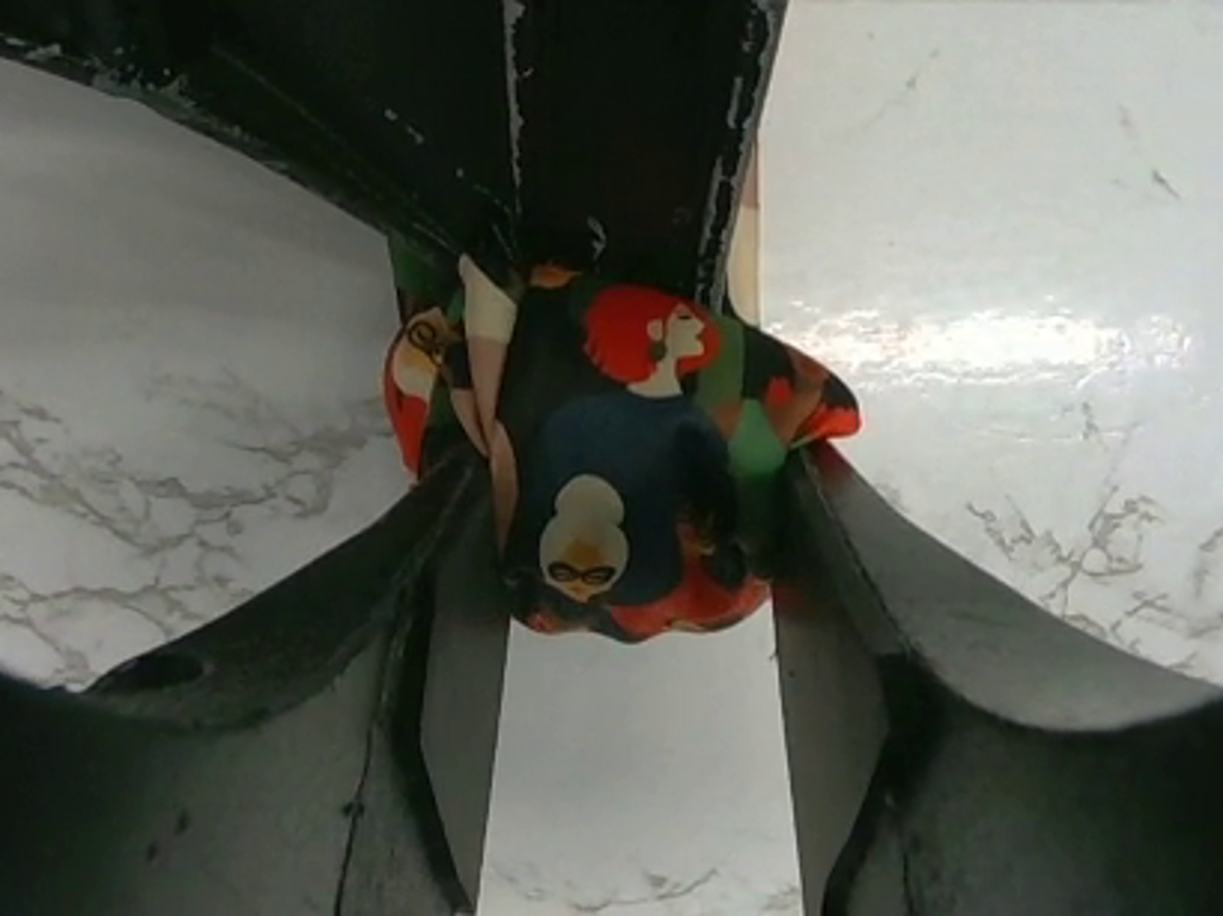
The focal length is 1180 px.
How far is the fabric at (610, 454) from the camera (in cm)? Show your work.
Actual size ≈ 4.0 cm
Edges: (587, 631), (633, 288)
Size in the image = √((633 − 587)² + (631 − 288)²) = 346 px
Distance from the camera = focal length × actual size ÷ size in the image = 1180 × 4.0 ÷ 346 = 13.6 cm
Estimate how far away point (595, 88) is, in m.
0.121
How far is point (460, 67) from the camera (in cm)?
12.2
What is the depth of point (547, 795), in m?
0.190
